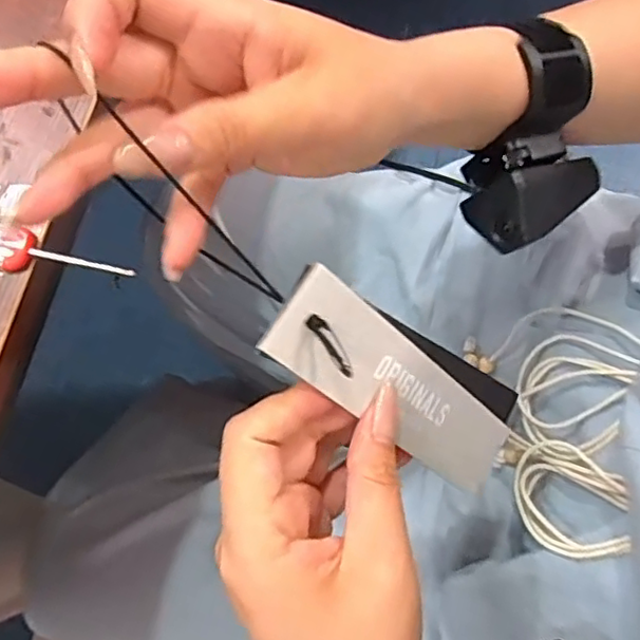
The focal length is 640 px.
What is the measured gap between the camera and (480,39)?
0.796ft

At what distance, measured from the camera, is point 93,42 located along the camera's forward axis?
15.6 centimetres

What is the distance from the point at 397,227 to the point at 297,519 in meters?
0.26

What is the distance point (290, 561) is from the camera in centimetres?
20.2

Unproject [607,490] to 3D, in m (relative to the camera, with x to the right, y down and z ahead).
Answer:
(0.133, 0.075, 0.313)

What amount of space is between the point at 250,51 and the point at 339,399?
11.4 cm

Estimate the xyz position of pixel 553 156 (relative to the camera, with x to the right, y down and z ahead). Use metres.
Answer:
(0.101, -0.072, 0.270)

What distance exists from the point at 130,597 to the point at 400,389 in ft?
0.91

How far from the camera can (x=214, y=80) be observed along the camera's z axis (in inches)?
7.42

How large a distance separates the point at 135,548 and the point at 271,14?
35.0 cm

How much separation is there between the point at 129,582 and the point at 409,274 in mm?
257

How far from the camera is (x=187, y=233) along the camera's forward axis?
0.19m

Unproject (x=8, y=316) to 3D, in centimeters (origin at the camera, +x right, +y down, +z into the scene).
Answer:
(-11.2, -0.3, 23.4)

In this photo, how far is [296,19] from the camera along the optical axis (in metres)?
0.18

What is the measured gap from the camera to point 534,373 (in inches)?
13.86

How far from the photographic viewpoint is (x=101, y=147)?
0.18 metres

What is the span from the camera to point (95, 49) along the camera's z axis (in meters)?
0.16
